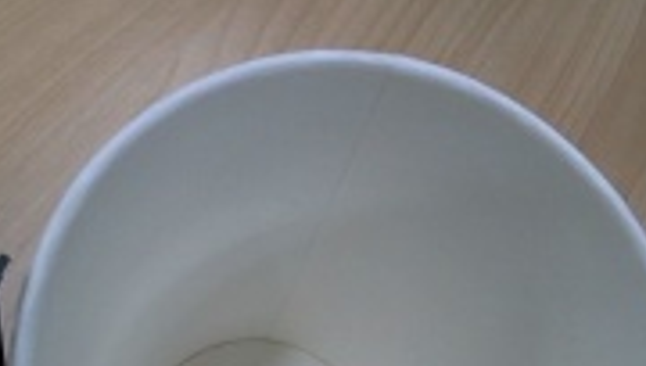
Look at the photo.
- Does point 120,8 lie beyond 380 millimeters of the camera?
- No.
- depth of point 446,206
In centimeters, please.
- Looks like 13 centimeters.
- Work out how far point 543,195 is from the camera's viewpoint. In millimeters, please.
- It's 109 millimeters away.
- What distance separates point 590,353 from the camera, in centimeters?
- 11 centimeters, roughly.
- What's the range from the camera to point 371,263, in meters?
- Estimated at 0.16 meters.
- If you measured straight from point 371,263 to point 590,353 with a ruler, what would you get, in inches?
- ~2 inches
